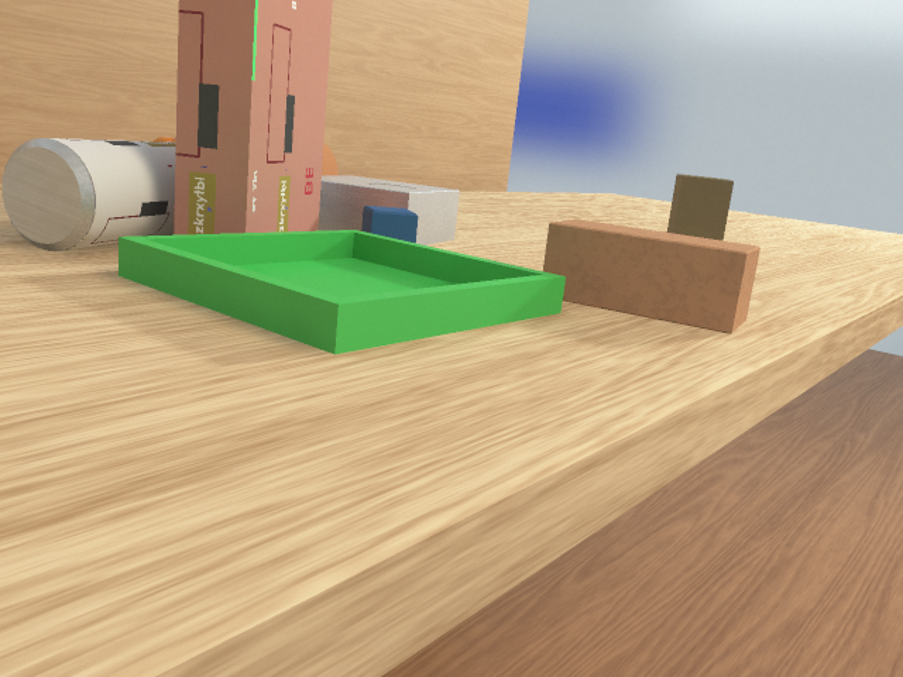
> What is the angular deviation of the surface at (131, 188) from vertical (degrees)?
12
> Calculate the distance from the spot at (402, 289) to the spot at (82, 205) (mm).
154
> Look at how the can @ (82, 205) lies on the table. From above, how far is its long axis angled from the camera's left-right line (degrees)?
74
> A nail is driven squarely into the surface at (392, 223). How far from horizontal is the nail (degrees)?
0
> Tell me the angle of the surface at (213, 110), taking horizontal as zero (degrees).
90
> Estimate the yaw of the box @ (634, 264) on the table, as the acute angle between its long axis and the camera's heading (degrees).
63
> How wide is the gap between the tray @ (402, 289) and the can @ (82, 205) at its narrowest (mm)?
41
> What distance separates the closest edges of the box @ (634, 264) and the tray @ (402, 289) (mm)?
24
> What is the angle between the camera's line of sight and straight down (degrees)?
76
